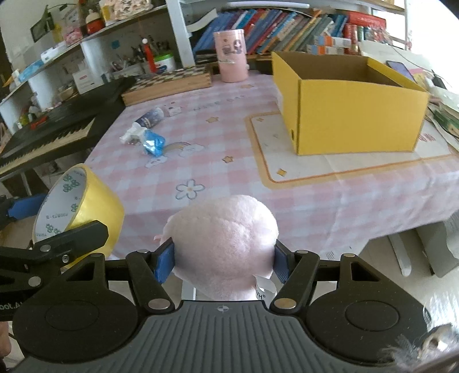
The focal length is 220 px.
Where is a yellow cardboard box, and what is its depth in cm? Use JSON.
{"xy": [338, 104], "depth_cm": 23.2}
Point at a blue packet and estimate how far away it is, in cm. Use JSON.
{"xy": [153, 143], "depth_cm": 35.3}
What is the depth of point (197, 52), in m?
0.665
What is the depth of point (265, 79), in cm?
56.3
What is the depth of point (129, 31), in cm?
74.2
